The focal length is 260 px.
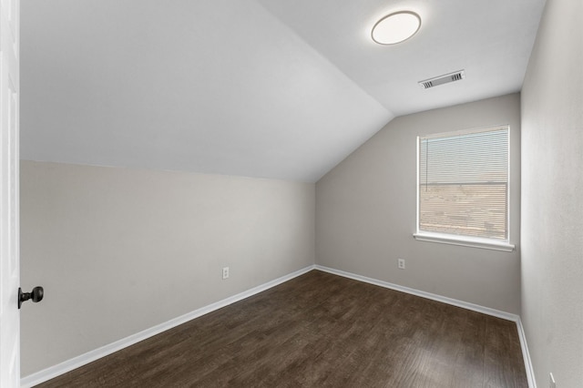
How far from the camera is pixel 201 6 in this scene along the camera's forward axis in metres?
1.37

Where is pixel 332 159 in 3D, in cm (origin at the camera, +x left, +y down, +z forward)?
(-62, -51, 384)

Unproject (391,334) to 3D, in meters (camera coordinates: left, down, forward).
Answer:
(-0.94, 1.33, 2.42)

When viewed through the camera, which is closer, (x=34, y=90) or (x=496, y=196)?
(x=34, y=90)

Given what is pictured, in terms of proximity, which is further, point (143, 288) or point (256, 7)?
point (143, 288)

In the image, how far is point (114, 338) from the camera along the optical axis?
83.4 inches

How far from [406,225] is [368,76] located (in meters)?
2.01

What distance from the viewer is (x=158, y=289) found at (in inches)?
94.7

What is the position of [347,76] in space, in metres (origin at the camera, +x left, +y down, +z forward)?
(-0.52, -1.09, 2.36)

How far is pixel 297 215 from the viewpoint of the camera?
403cm

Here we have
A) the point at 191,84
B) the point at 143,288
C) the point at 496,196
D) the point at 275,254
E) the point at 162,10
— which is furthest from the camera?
the point at 275,254

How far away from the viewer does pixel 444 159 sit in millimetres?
3225

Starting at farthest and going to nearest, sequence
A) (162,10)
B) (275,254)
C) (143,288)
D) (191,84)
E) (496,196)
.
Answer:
(275,254) > (496,196) > (143,288) > (191,84) > (162,10)

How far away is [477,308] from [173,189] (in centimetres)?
353

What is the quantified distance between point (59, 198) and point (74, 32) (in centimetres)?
120

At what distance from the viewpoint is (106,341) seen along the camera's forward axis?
2.07 meters

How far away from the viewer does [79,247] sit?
6.40ft

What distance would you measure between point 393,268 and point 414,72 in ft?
8.03

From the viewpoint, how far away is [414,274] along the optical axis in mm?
3330

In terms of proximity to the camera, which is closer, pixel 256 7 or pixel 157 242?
pixel 256 7

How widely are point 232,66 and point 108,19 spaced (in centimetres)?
71

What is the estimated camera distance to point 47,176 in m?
1.81

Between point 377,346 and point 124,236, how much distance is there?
2.39 meters
